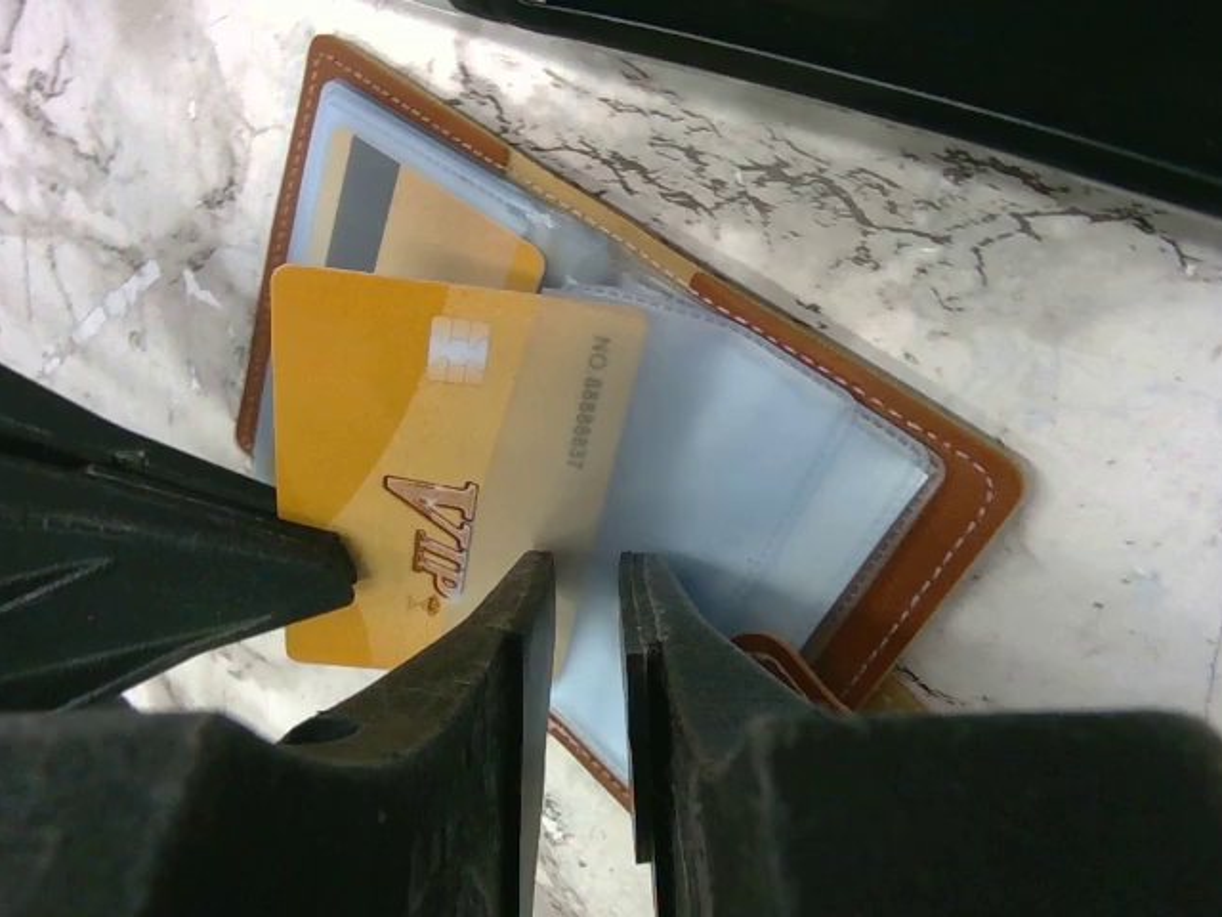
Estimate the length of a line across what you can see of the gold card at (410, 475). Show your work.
Real span ≈ 5.4 cm
Opposite edges: (277, 460), (605, 499)
Span in the image = √((605 − 277)² + (499 − 460)²) = 330 px
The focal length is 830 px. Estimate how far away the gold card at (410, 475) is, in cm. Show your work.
Depth = focal length × real span / span in the image = 830 × 5.4 / 330 = 13.6 cm
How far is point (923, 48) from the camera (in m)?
0.080
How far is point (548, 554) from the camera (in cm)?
14.3
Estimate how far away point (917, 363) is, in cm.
12.1
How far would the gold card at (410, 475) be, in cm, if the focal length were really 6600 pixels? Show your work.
Depth = focal length × real span / span in the image = 6600 × 5.4 / 330 = 108.0 cm
